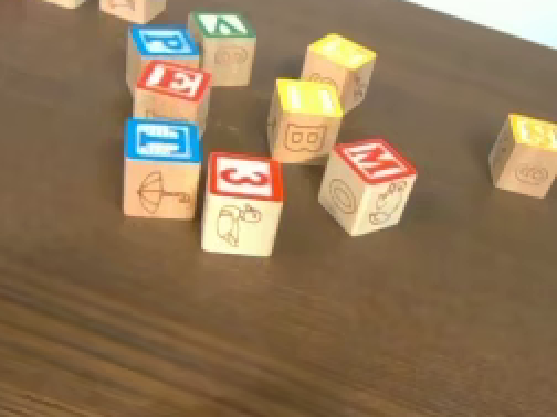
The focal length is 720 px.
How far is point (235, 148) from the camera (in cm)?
36.4
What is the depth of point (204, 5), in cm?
47.5
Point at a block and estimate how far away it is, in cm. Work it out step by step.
Location: (244, 201)
Opposite edges: (238, 252), (248, 158)
Apparent size = √((248 - 238)² + (252 - 158)²) = 95 px
Physical size ≈ 4.0 cm
Depth = focal length · physical size / apparent size = 720 · 4.0 / 95 = 30.3 cm
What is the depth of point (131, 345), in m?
0.259
